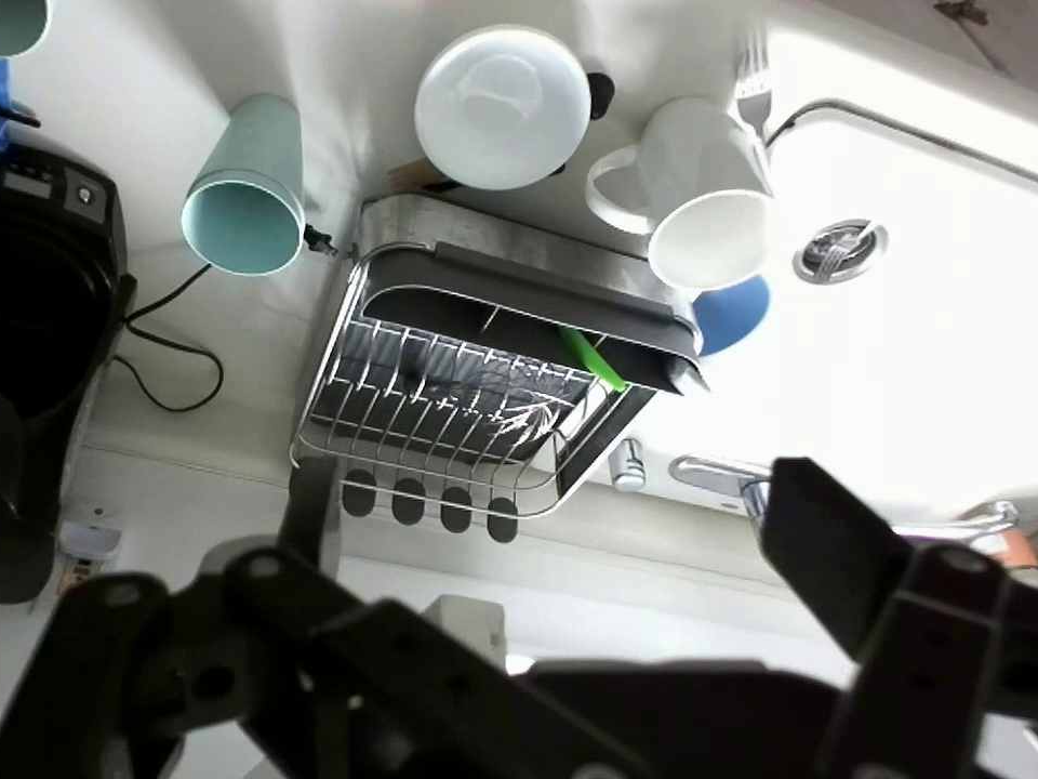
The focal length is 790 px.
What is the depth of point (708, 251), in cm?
58.7
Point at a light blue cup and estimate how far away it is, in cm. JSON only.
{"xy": [242, 209], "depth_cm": 62.1}
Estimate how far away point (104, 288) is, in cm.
75.2
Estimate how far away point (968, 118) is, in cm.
64.4
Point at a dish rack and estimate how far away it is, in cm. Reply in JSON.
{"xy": [458, 409], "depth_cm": 88.3}
